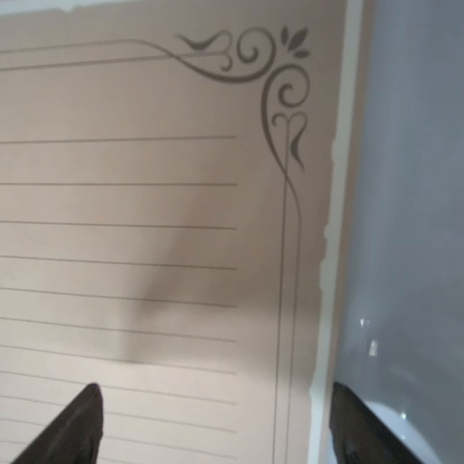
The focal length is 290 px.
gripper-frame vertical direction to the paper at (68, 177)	up
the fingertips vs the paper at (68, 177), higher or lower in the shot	lower
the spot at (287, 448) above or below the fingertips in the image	below
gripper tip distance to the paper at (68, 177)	7.9 cm
